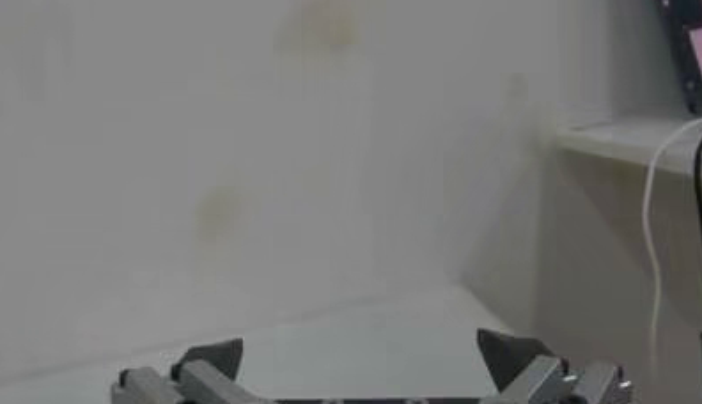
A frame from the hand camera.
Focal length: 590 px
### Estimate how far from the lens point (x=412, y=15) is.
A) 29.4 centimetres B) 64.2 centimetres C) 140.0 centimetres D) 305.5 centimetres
B

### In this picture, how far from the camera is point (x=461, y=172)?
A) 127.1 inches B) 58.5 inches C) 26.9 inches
C

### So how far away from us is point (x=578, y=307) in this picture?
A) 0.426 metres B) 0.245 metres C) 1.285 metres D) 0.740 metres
D

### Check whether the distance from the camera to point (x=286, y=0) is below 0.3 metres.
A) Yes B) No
B

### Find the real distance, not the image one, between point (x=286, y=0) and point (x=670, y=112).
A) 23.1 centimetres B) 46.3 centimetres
B

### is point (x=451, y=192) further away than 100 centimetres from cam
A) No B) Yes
A

